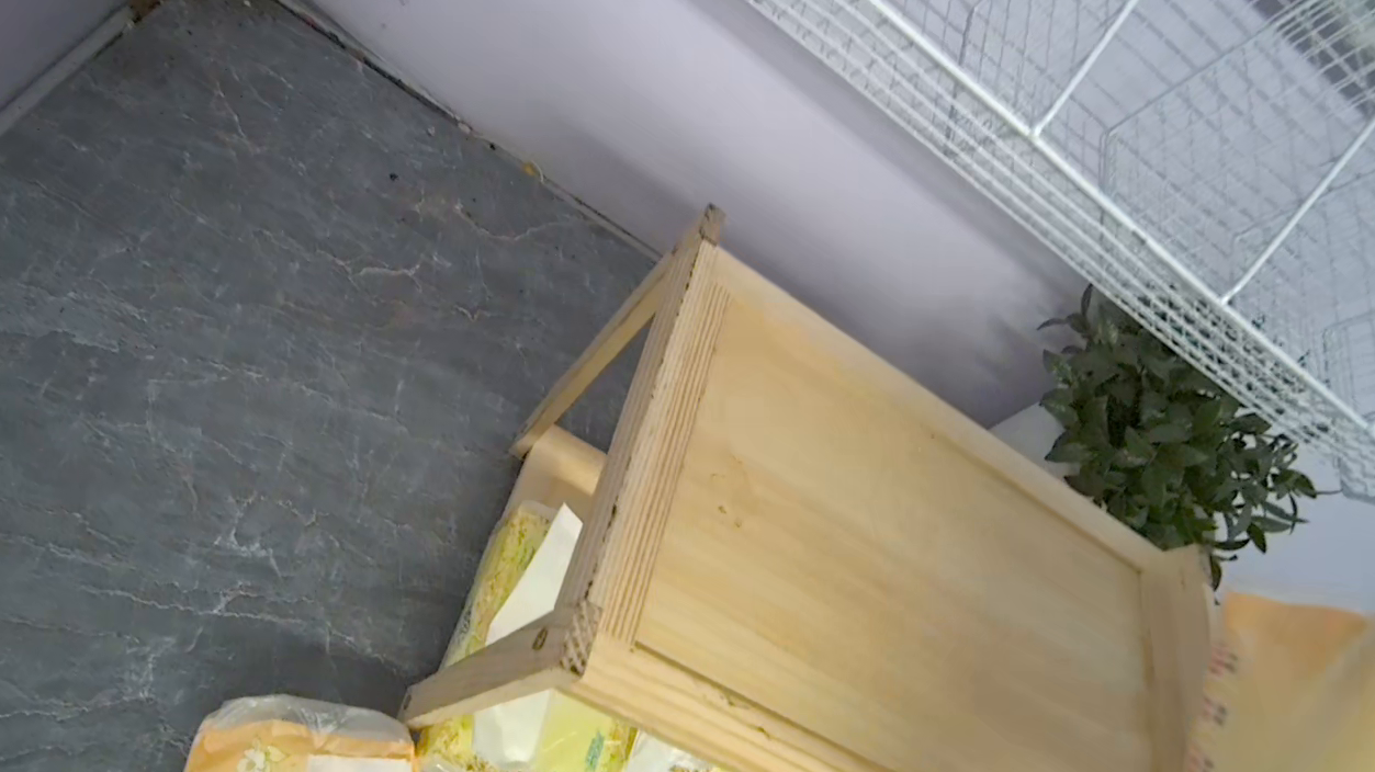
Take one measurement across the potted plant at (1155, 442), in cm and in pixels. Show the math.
Actual size ≈ 19.3 cm
Edges: (1045, 357), (1275, 536)
Apparent size = √((1275 − 1045)² + (536 − 357)²) = 291 px
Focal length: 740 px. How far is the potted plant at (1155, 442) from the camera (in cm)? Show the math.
Depth = focal length × actual size / apparent size = 740 × 19.3 / 291 = 49.1 cm
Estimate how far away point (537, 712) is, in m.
0.359
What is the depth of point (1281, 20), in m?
0.357
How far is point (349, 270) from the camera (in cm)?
46.8
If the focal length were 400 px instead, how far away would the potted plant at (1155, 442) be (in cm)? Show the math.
Depth = focal length × actual size / apparent size = 400 × 19.3 / 291 = 26.5 cm
